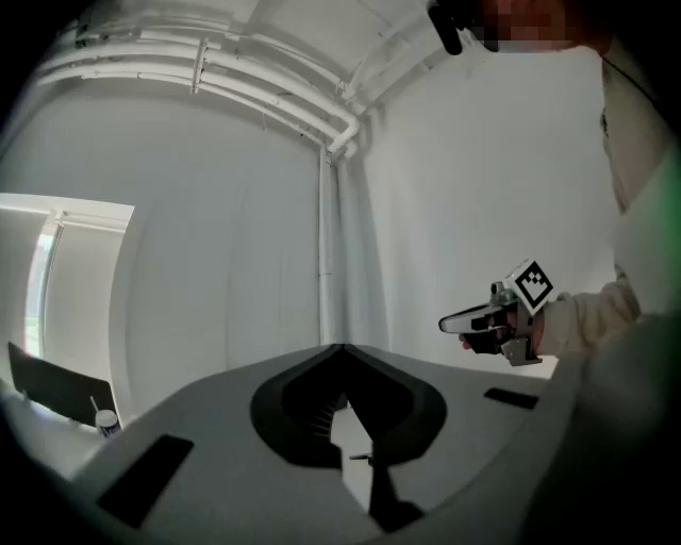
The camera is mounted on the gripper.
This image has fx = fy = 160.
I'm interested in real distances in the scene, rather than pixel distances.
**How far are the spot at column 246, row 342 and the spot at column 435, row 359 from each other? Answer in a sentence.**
The 3D distance between the spot at column 246, row 342 and the spot at column 435, row 359 comes to 110.3cm.

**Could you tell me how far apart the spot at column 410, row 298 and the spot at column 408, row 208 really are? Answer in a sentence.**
The segment joining the spot at column 410, row 298 and the spot at column 408, row 208 has a length of 69.0cm.

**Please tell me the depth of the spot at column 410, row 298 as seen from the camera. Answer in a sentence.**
Measured from the camera, the spot at column 410, row 298 is 106.0cm away.

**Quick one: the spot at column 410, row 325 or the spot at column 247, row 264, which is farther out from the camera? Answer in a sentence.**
Comparing the spot at column 410, row 325 and the spot at column 247, row 264, the more distant object is the spot at column 410, row 325.

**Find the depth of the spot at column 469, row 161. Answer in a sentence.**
From the viewpoint of this photo, the spot at column 469, row 161 is 82.8cm away.

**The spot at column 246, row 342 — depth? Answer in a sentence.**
The z-distance from the camera to the spot at column 246, row 342 is 68.5cm.

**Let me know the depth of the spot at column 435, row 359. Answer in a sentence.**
The spot at column 435, row 359 appears at a camera distance of 86.5cm.

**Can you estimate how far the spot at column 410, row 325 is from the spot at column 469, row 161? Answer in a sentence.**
A string stretched from the spot at column 469, row 161 to the spot at column 410, row 325 would measure 125.4cm.

